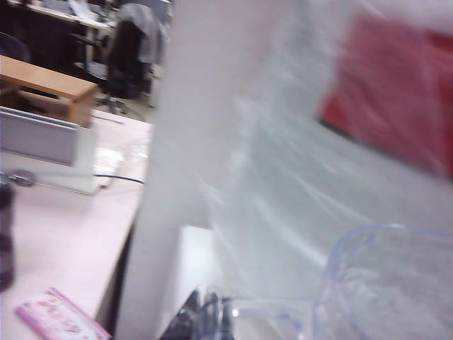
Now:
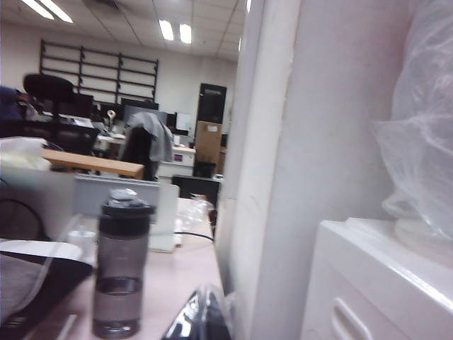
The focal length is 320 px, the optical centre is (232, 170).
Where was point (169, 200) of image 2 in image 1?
[87, 144]
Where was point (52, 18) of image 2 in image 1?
out of view
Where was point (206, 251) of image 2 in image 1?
[129, 197]
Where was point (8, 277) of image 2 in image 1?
out of view
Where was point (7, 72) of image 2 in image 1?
out of view
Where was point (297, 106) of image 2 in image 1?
[173, 96]
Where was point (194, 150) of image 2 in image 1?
hidden
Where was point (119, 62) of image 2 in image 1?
out of view
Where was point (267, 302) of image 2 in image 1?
[136, 280]
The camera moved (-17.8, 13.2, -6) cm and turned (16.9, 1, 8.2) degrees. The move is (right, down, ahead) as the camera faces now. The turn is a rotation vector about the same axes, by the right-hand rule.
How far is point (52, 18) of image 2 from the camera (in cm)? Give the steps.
Same point in image 1: out of view, so can't triangulate
Depth ≈ 521.1 cm
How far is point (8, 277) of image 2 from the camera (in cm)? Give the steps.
Same point in image 1: out of view, so can't triangulate
Depth ≈ 42.5 cm
